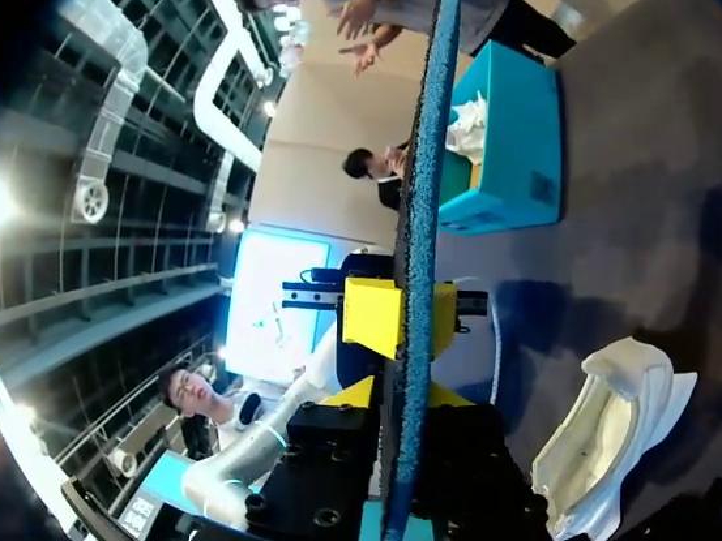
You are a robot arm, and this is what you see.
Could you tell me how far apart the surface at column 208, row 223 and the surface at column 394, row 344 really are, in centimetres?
Around 556.0cm.

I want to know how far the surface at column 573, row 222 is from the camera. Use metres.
Around 0.284m.

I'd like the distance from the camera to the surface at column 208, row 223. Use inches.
Around 184.2in.

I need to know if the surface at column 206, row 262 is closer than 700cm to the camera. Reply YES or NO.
YES.

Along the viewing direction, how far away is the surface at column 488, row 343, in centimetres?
Around 46.1cm.

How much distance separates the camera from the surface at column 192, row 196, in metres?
Around 4.447m.

